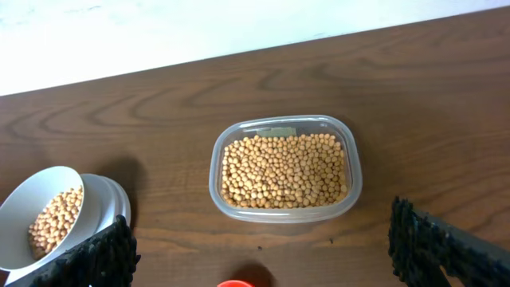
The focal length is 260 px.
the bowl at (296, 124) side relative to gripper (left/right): right
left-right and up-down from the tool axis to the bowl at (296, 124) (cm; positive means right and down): [5.1, 3.8]
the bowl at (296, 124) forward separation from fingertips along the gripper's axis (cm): 21.7
